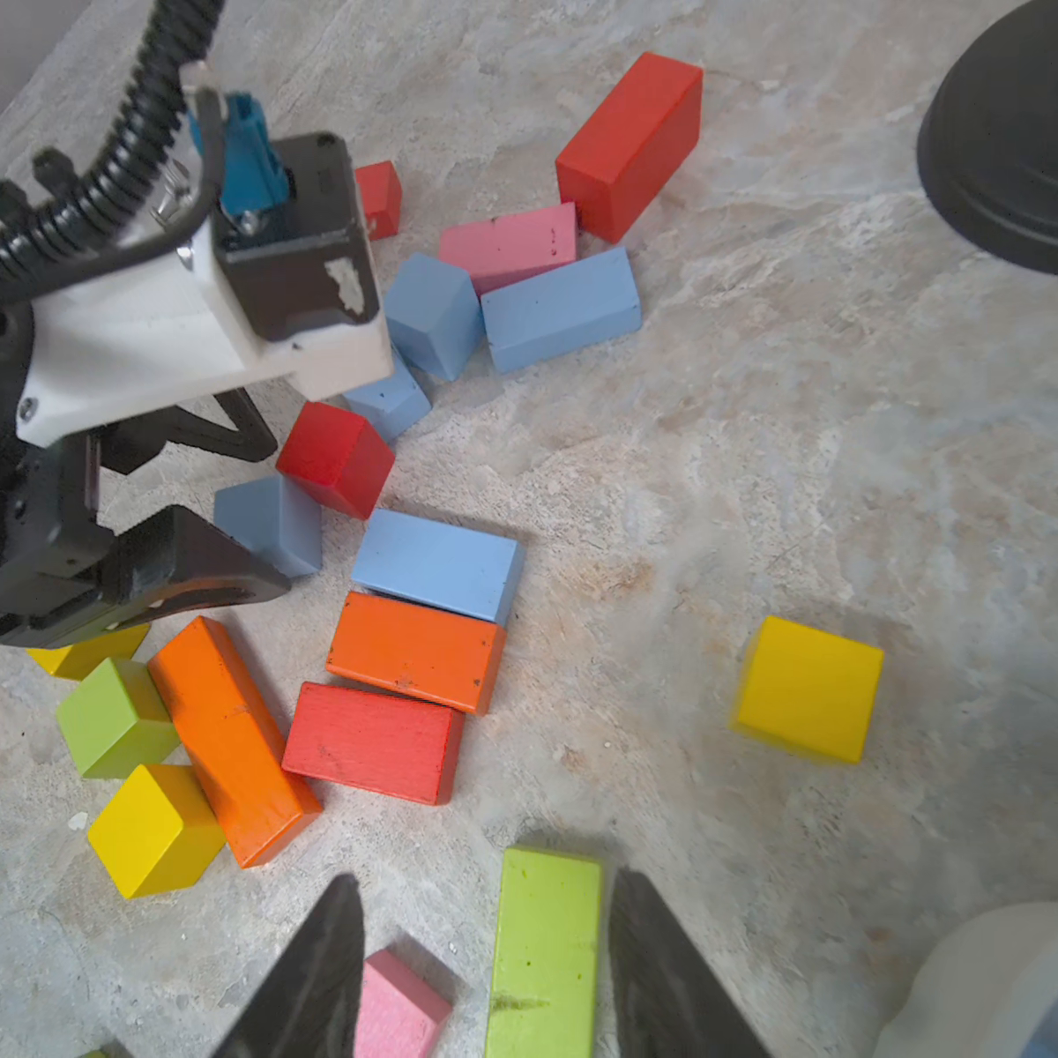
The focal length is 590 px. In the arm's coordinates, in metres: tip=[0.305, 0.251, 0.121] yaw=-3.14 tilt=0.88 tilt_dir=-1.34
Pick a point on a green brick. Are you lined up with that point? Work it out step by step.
Green brick: at (545, 953)
Where the gripper would land if lowered straight down: (573, 865)
Error right in the picture ≈ -0.009 m
Error up in the picture ≈ -0.022 m
Picture right, in the arm's axes = (cos(yaw), sin(yaw)) = (cos(-3.14), sin(-3.14)) = (-1.000, -0.002)
Picture up, in the arm's axes = (-sin(yaw), cos(yaw)) = (0.002, -1.000)
Move = error right × picture right + error up × picture up = -0.009 × (-1.000, -0.002) + (-0.022) × (0.002, -1.000) = (0.009, 0.022) m
Goal = tip + move = (0.305, 0.251) + (0.009, 0.022) = (0.314, 0.273) m
Distance to move = √(0.009² + 0.022²) = 0.024 m
Lined up (within 0.02 m)? 0.024 ≥ 0.02, so no
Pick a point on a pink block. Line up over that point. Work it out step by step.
Pink block: at (398, 1003)
Where the gripper would land if lowered straight down: (573, 865)
Error right in the picture ≈ -0.055 m
Error up in the picture ≈ -0.037 m
Picture right, in the arm's axes = (cos(yaw), sin(yaw)) = (cos(-3.14), sin(-3.14)) = (-1.000, -0.002)
Picture up, in the arm's axes = (-sin(yaw), cos(yaw)) = (0.002, -1.000)
Move = error right × picture right + error up × picture up = -0.055 × (-1.000, -0.002) + (-0.037) × (0.002, -1.000) = (0.055, 0.037) m
Goal = tip + move = (0.305, 0.251) + (0.055, 0.037) = (0.360, 0.288) m
Distance to move = √(0.055² + 0.037²) = 0.066 m
Lined up before the move (within 0.02 m)? 0.066 ≥ 0.02, so no
